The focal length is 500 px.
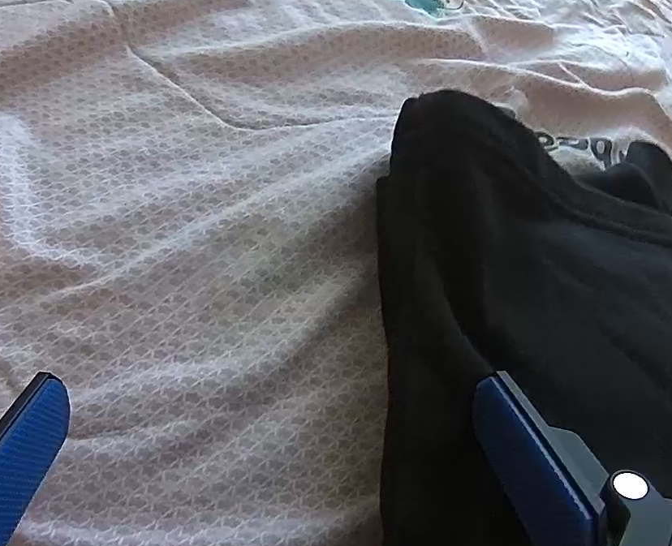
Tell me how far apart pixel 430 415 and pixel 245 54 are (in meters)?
0.166

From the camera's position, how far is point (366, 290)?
0.157 meters

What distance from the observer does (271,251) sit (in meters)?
0.155

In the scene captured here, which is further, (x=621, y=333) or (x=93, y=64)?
(x=93, y=64)

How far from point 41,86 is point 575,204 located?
8.52 inches

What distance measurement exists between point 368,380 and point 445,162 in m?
0.067

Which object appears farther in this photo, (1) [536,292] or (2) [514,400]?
(1) [536,292]

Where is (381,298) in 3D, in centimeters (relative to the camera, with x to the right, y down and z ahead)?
(1.4, 0.8, 15.3)

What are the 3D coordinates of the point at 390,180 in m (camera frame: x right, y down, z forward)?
(0.018, -0.030, 0.160)

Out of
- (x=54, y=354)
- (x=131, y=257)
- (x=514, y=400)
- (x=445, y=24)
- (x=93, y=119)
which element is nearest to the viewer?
(x=514, y=400)

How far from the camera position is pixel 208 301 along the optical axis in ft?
0.466

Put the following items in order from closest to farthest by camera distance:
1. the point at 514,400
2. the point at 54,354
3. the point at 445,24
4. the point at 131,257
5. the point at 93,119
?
the point at 514,400 → the point at 54,354 → the point at 131,257 → the point at 93,119 → the point at 445,24

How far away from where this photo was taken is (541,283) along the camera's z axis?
0.479ft

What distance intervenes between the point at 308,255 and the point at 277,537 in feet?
0.279

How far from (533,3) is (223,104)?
0.860 ft

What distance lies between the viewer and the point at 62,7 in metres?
0.190

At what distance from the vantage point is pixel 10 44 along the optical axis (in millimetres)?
163

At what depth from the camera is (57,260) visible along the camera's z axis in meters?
0.135

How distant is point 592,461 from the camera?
8.0 cm

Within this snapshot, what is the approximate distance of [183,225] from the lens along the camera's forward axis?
153 mm

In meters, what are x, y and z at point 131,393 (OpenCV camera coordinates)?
(-0.053, 0.033, 0.122)

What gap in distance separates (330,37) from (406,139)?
0.309ft

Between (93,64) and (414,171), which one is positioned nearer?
(414,171)
